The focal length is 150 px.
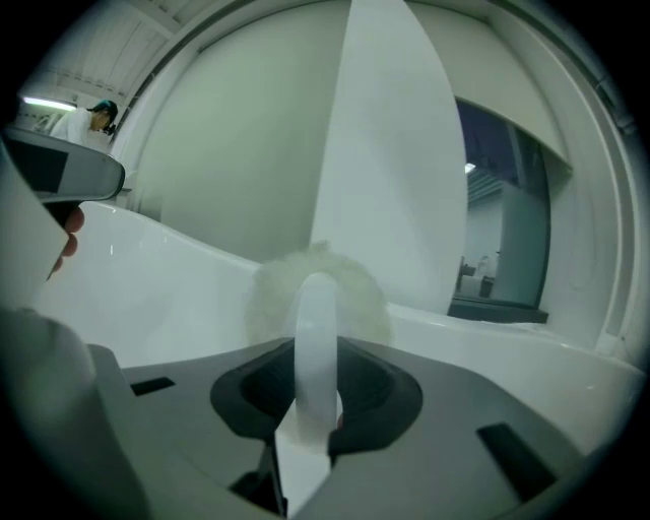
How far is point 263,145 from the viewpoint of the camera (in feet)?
1.263

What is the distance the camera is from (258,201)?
1.296 ft

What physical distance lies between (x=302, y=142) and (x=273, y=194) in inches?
6.68

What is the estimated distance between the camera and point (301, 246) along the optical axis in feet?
1.237

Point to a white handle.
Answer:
(317, 334)

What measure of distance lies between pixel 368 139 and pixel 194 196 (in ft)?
1.960

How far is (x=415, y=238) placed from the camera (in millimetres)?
179

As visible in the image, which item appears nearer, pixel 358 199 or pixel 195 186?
pixel 358 199

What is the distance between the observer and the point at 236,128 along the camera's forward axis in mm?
401

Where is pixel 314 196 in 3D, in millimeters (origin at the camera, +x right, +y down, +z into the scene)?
(-23, -159, 368)

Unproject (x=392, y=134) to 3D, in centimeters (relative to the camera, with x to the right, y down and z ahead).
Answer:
(10.2, -18.5, 17.7)

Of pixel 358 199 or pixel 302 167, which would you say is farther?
pixel 302 167

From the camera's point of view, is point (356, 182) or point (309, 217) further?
point (309, 217)

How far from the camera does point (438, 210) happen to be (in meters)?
0.172

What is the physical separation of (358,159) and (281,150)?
0.997ft

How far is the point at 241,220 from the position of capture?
16.03 inches

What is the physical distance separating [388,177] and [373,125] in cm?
10.8

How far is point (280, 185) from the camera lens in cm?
38.2
